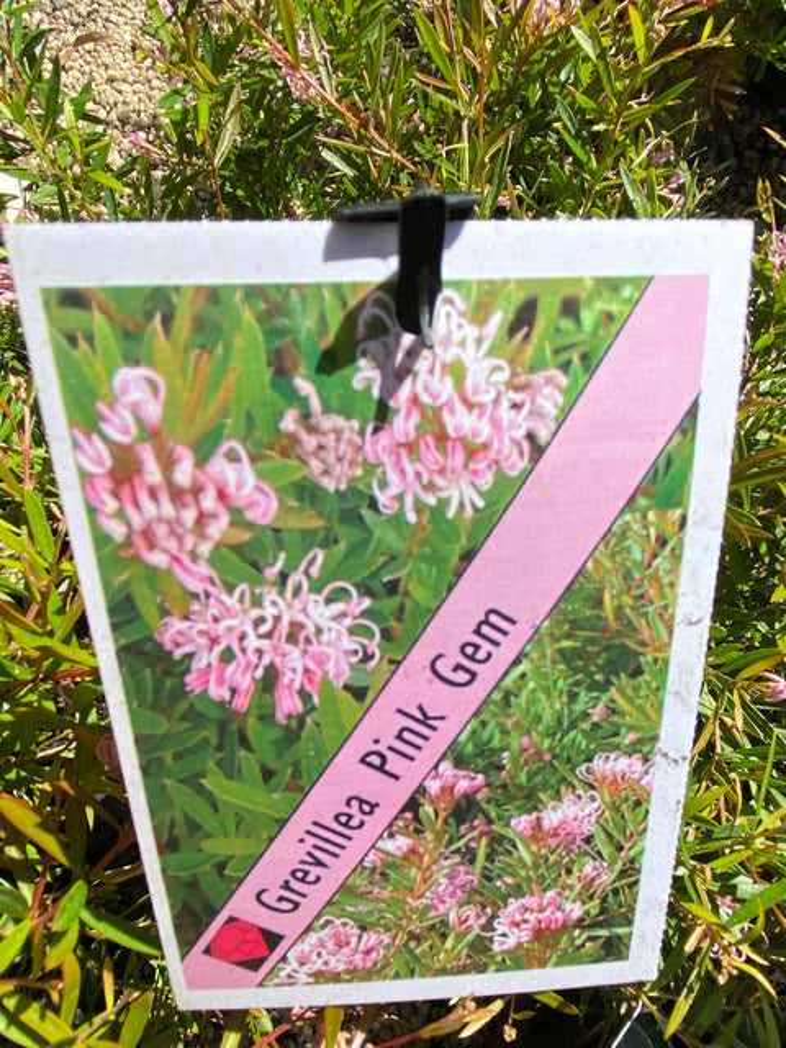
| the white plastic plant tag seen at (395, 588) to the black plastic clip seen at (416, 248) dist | 5.4 centimetres |
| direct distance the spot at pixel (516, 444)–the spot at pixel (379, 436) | 2.2 centimetres |
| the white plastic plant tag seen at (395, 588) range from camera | 18.7 centimetres |
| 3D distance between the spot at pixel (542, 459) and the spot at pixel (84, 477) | 7.1 centimetres |
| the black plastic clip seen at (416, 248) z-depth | 16.8 centimetres |
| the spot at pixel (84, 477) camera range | 17.7 centimetres |
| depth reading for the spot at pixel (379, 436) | 17.7 centimetres |
